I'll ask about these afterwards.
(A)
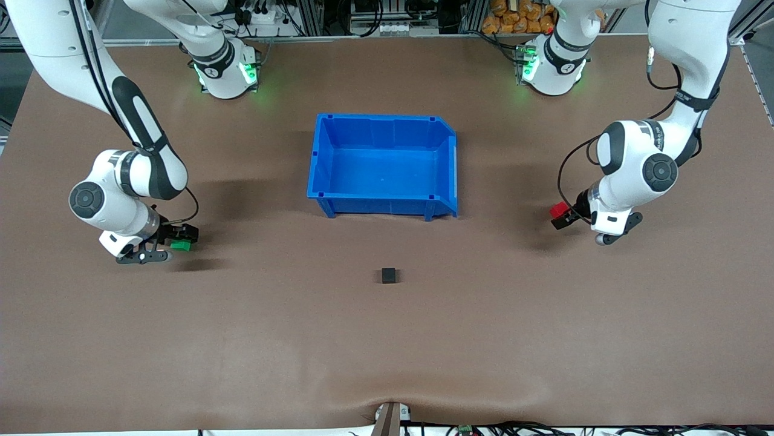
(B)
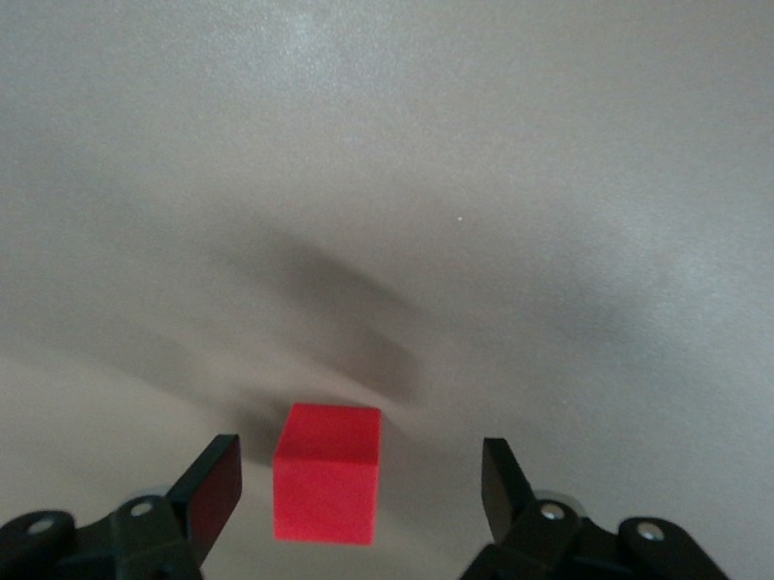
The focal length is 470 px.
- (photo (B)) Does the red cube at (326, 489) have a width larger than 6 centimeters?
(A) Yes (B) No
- B
